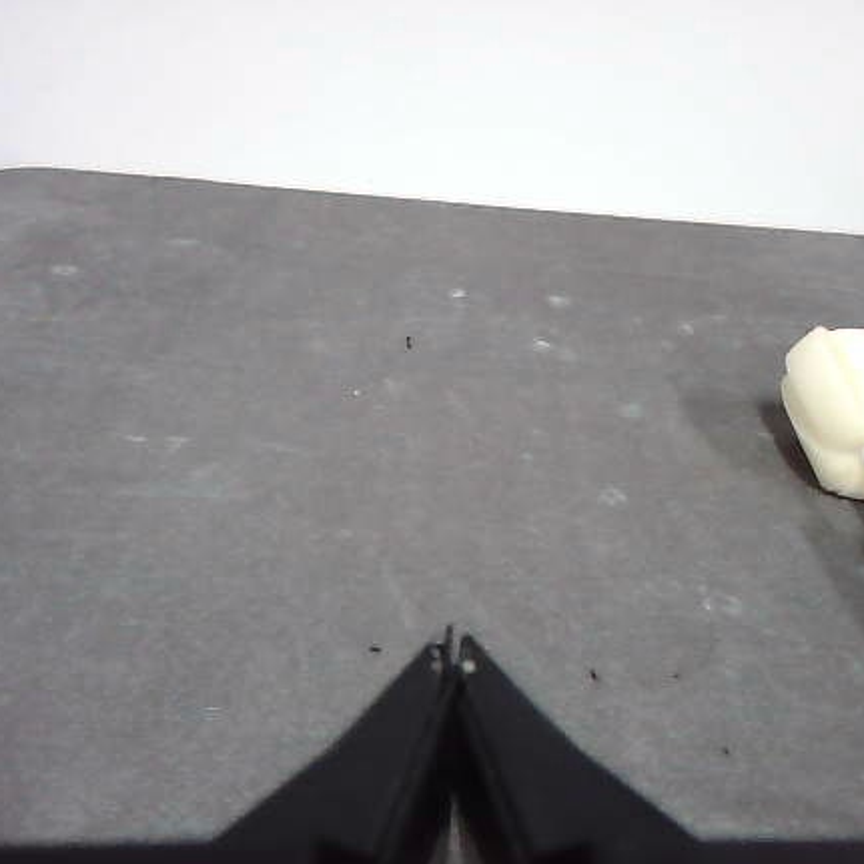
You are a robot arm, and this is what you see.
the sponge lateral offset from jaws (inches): 6.8 right
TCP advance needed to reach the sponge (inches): 10.7
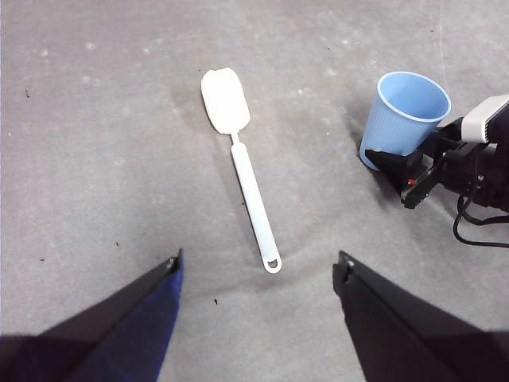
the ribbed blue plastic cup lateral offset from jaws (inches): 7.3 right
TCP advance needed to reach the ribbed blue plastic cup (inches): 13.5
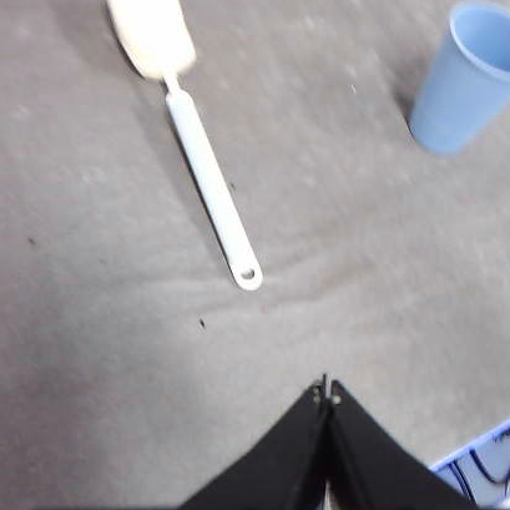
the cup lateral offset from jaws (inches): 5.4 right
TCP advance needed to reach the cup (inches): 16.1
